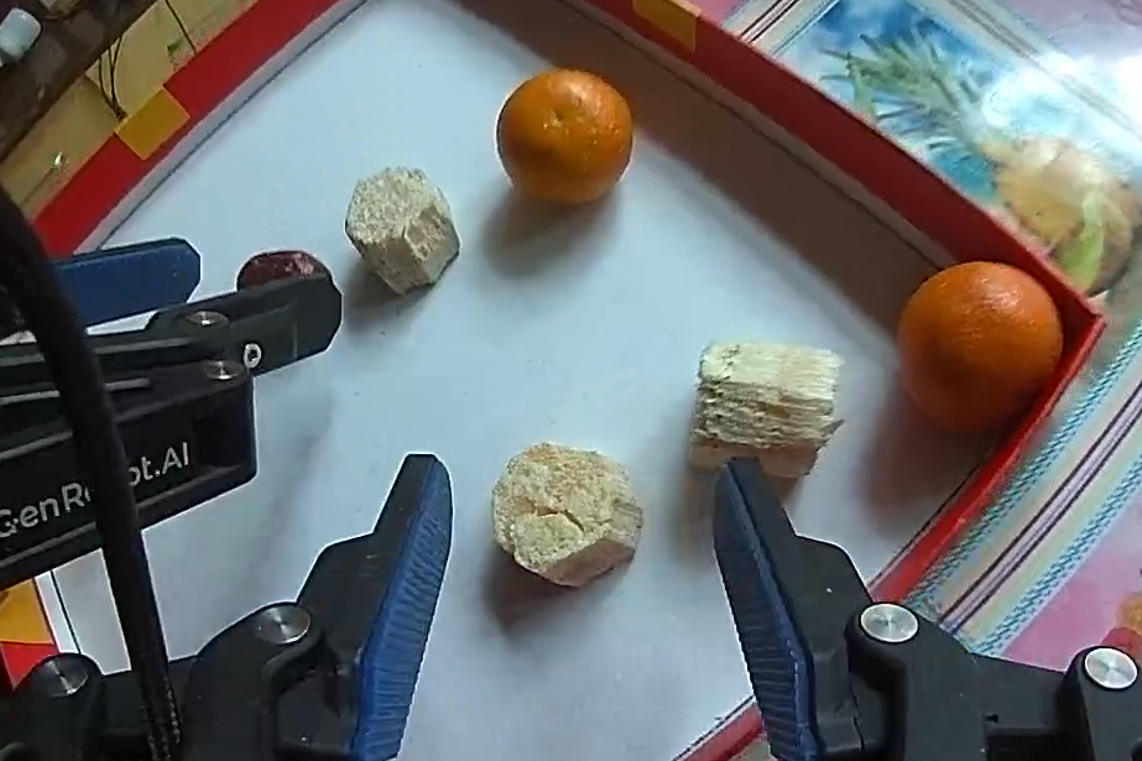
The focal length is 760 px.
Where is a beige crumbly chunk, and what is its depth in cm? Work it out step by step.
Position in the image: (567, 516)
Edges: (493, 494), (638, 535)
Span in the image = √((638 − 493)² + (535 − 494)²) = 151 px
Actual span ≈ 3.1 cm
Distance from the camera = focal length × actual span / span in the image = 760 × 3.1 / 151 = 15.6 cm
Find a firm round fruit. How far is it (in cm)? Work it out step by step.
Position in the image: (567, 125)
Edges: (498, 127), (632, 144)
Span in the image = √((632 − 498)² + (144 − 127)²) = 135 px
Actual span ≈ 3.3 cm
Distance from the camera = focal length × actual span / span in the image = 760 × 3.3 / 135 = 18.6 cm
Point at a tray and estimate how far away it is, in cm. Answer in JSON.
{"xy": [760, 214], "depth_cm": 18.4}
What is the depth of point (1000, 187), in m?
0.174
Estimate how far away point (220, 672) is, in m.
0.067
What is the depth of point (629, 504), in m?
0.151
